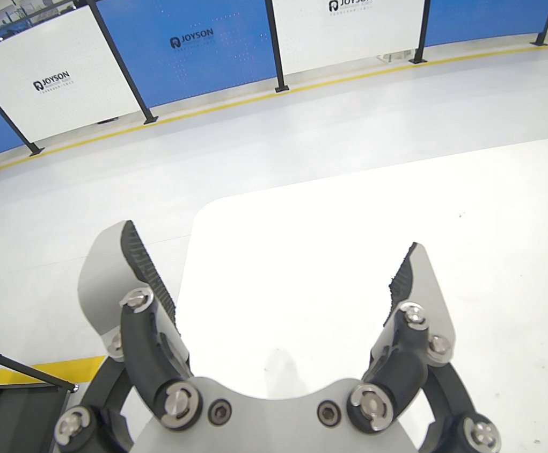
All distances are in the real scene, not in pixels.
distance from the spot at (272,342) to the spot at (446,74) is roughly 295.6cm
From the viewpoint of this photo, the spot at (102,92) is 244.4cm away.
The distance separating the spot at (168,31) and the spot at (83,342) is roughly 251.5cm.
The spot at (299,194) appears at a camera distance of 42.0cm.
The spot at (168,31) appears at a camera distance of 222.7cm.
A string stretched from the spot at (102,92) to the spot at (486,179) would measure 313.0cm.
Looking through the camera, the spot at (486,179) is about 37.2cm away.
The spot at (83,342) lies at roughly 104.2cm from the camera.
